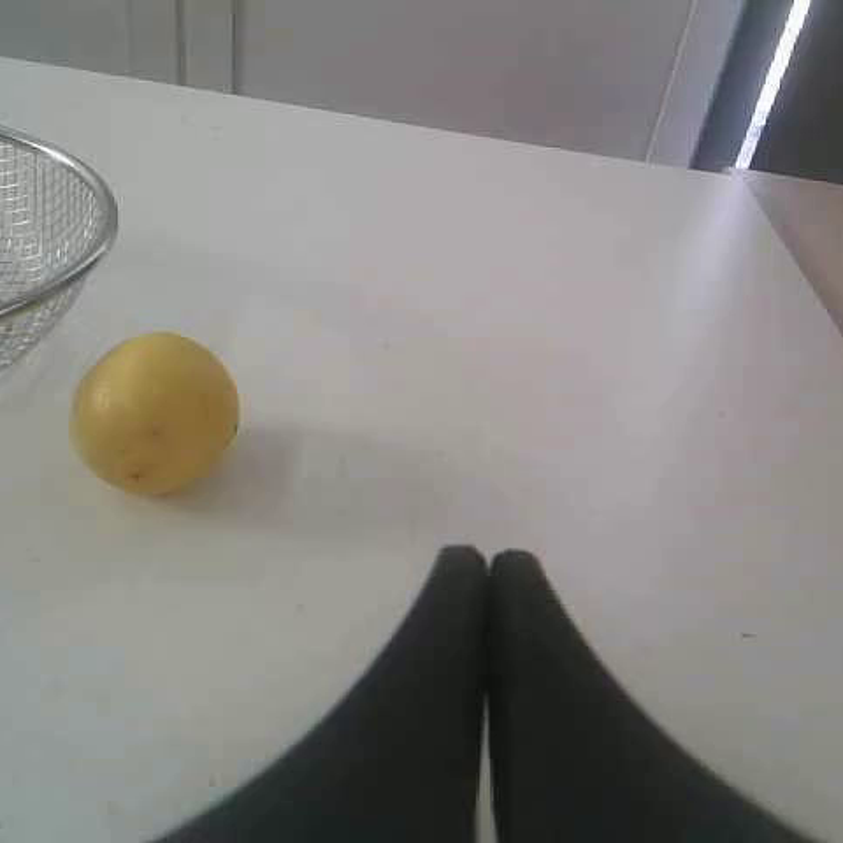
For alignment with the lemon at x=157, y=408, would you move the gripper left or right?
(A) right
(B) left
B
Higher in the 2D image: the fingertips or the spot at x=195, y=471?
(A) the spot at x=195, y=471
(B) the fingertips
A
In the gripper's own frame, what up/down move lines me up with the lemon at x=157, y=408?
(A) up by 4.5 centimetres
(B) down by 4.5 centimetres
B
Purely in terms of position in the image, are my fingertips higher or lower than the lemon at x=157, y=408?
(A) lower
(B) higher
A
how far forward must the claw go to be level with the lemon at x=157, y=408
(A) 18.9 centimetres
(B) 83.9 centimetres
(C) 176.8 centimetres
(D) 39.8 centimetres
A
